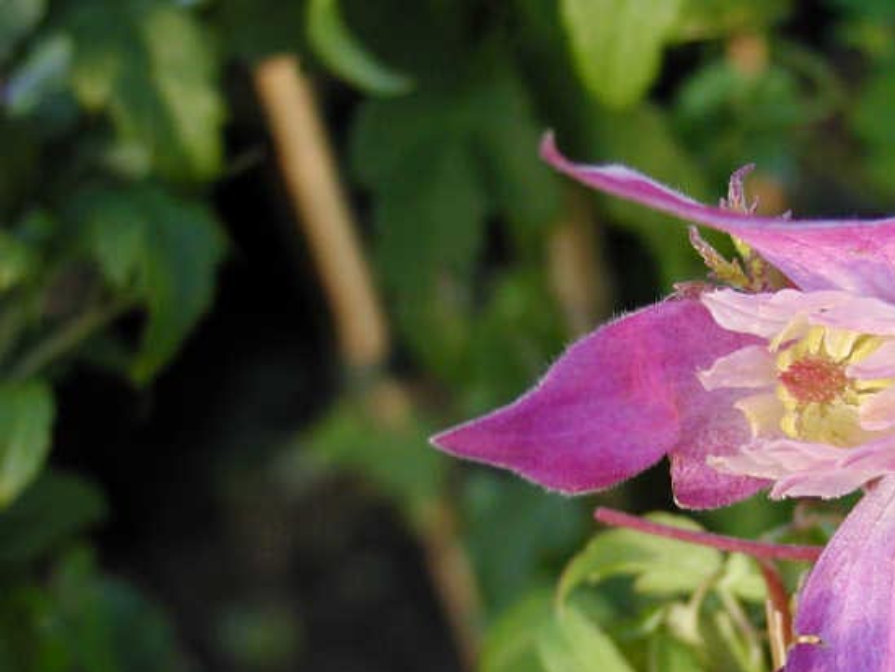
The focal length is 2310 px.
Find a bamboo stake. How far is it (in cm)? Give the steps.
Position in the image: (357, 309)
Edge pixels: (269, 59), (470, 671)
Size in the image = sqrt((470 - 269)^2 + (671 - 59)^2) = 644 px
Actual size ≈ 11.7 cm
Depth = focal length * actual size / size in the image = 2310 * 11.7 / 644 = 42.0 cm
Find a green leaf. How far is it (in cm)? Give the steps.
Position in the image: (154, 260)
Edge pixels: (127, 186), (180, 346)
Size in the image = sqrt((180 - 127)^2 + (346 - 186)^2) = 169 px
Actual size ≈ 2.4 cm
Depth = focal length * actual size / size in the image = 2310 * 2.4 / 169 = 32.8 cm
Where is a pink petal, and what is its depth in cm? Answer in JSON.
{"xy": [798, 243], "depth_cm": 20.5}
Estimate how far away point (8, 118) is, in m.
0.33
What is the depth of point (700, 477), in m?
0.22
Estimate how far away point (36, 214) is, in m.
0.33
